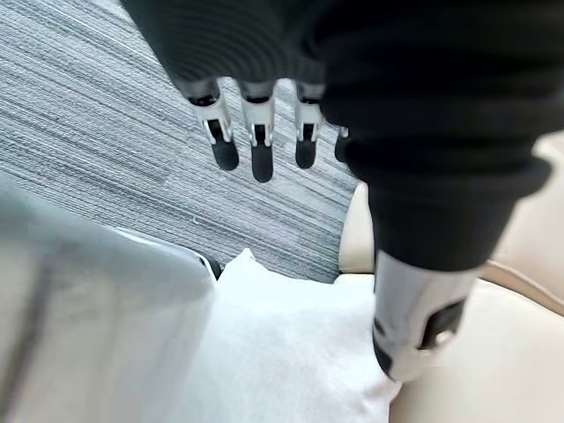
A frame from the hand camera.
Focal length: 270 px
the spot at pixel (170, 134) z distance from camera: 543 millimeters
lens-to-spot at pixel (60, 212) distance: 150 millimeters
range to the spot at pixel (85, 174): 467 millimeters
the spot at pixel (542, 214)/the spot at pixel (29, 256) farther from lens: the spot at pixel (542, 214)
the spot at pixel (107, 33) range from camera: 531 millimeters
depth at the spot at pixel (286, 241): 602 millimeters
